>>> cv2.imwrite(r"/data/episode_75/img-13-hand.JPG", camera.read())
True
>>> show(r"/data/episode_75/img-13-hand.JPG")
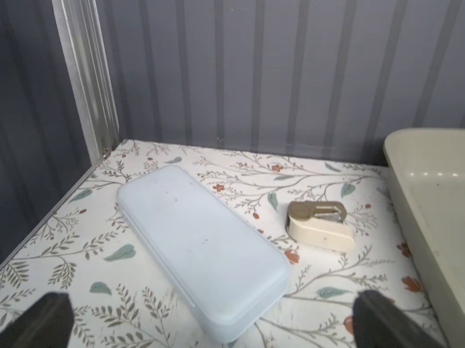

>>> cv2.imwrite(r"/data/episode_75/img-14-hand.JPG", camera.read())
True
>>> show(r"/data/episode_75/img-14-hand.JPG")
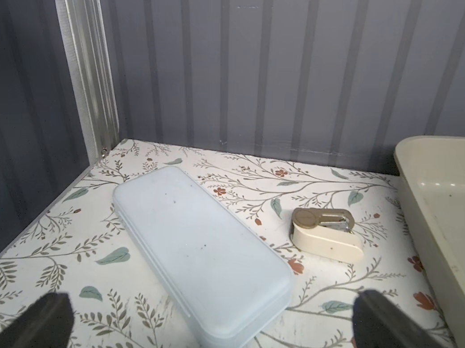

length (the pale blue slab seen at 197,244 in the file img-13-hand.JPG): 20 centimetres
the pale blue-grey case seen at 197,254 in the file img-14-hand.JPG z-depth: 26 centimetres
